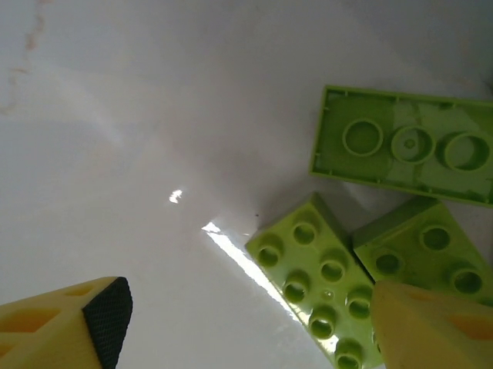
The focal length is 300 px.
Query: To widen the gap between the lime green brick at pixel (417, 245) and the lime green lego at pixel (302, 253) by nudging only the lime green lego at pixel (302, 253), which side of the lime green lego at pixel (302, 253) do you touch, left or right, in the camera's view? Answer in JSON.
Result: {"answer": "right"}
Query: To find the lime green brick at pixel (417, 245) in a copy of this photo flipped top-to-bottom, should you look on the left or right? Answer in JSON.
Result: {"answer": "right"}
